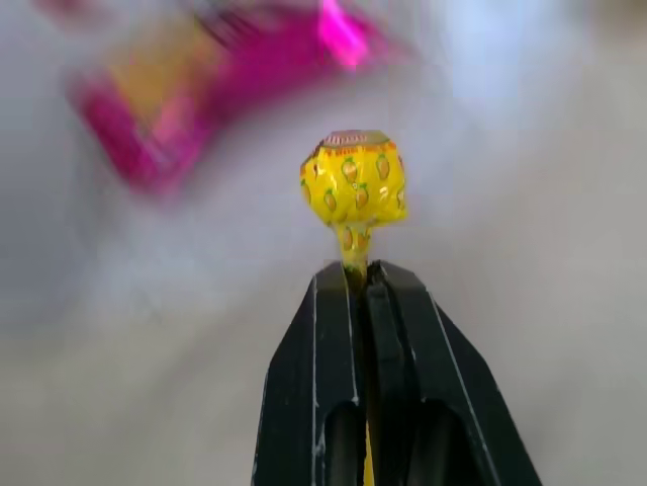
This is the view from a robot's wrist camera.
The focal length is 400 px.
Q: Is point x=442, y=334 further back in the scene than the yellow lollipop @ x=354, y=181? True or false?
A: false
Q: Find the depth of point x=351, y=148. Round it. Don't use digits.
A: nine centimetres
Q: What depth does the camera see point x=358, y=196 at? Round it. Don't use digits.
A: nine centimetres
Q: nearer the camera? point x=370, y=198 or point x=435, y=318
A: point x=435, y=318
Q: Between point x=370, y=198 and point x=442, y=334, what's the distance? Round it. Don't use digits.
A: four centimetres
